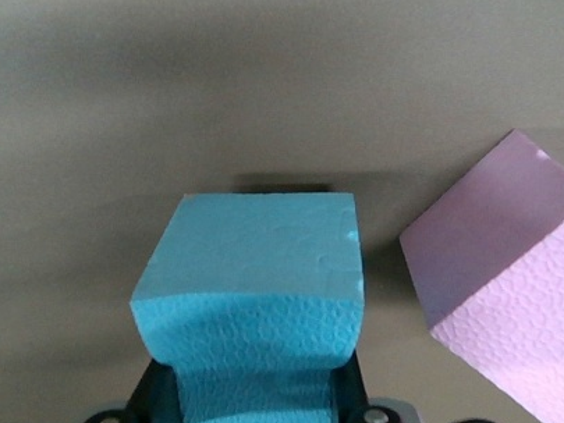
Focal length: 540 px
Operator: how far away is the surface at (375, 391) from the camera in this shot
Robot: 24.6cm.
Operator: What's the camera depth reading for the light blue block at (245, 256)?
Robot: 14.4cm.
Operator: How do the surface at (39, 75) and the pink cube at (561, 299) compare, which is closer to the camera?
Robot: The pink cube at (561, 299).
